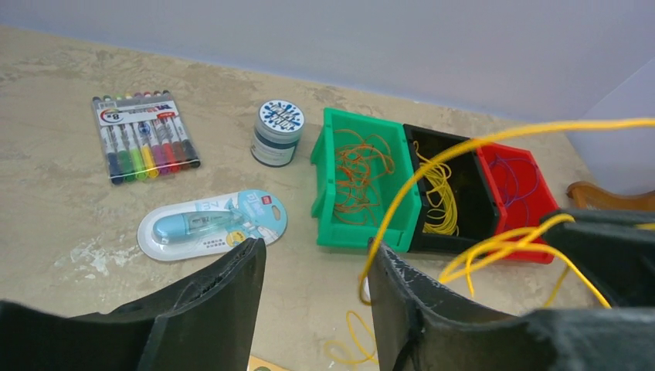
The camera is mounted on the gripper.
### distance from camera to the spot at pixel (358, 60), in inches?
Around 23.4 inches

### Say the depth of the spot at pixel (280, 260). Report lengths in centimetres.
Around 39.6 centimetres

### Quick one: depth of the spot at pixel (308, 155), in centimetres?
Around 50.2 centimetres

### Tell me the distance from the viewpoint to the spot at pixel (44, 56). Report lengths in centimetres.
Around 45.8 centimetres

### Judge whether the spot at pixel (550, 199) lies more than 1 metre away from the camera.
No

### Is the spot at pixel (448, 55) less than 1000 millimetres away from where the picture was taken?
Yes

